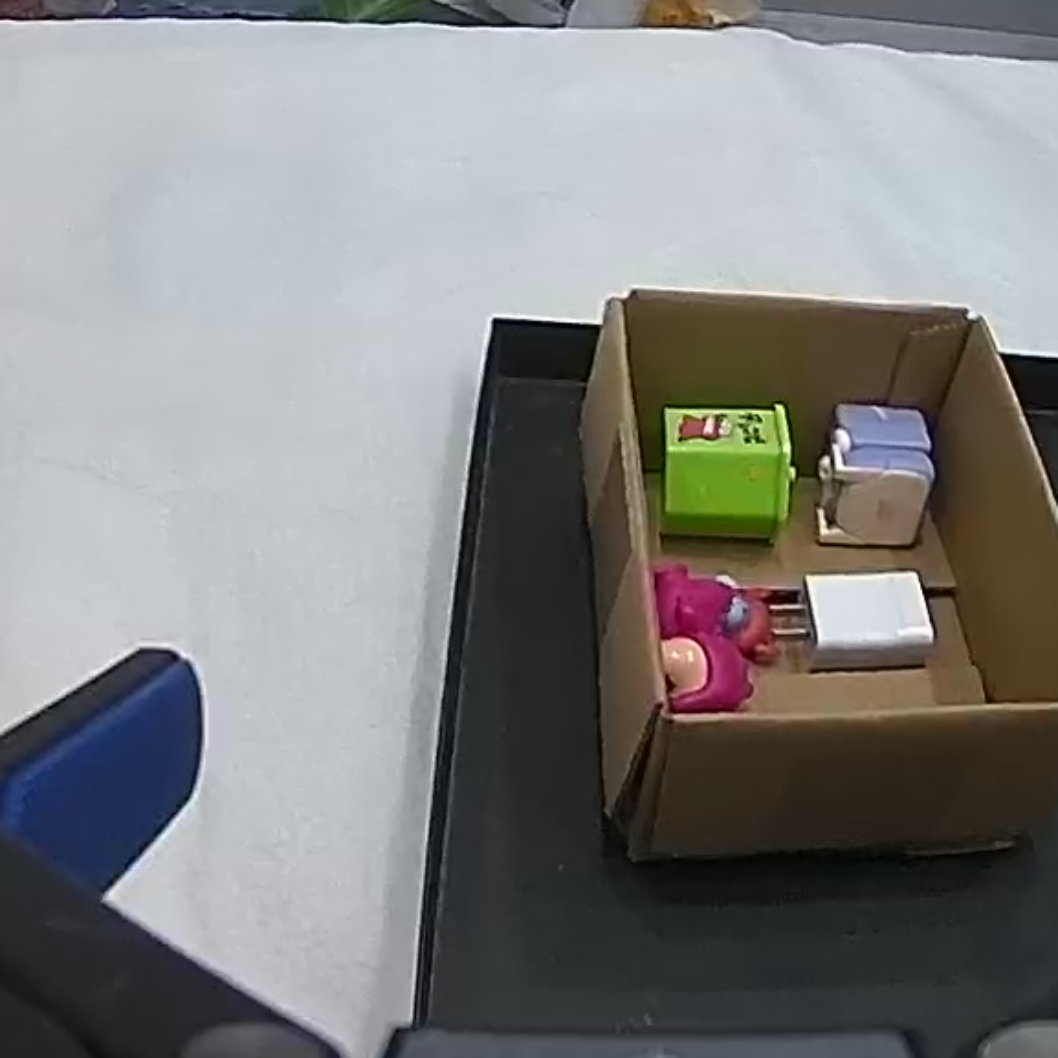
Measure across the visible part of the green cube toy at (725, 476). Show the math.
Real size: about 5.2 cm
Edge pixels: (723, 540), (729, 408)
Size in the image = sqrt((729 - 723)^2 + (540 - 408)^2) = 132 px
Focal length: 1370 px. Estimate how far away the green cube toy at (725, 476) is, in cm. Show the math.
Depth = focal length * real size / size in the image = 1370 * 5.2 / 132 = 54.0 cm
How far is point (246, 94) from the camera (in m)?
0.78
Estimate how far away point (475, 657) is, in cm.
50.3
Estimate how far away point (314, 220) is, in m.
0.70
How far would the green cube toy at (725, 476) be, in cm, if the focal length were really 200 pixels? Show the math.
Depth = focal length * real size / size in the image = 200 * 5.2 / 132 = 7.9 cm
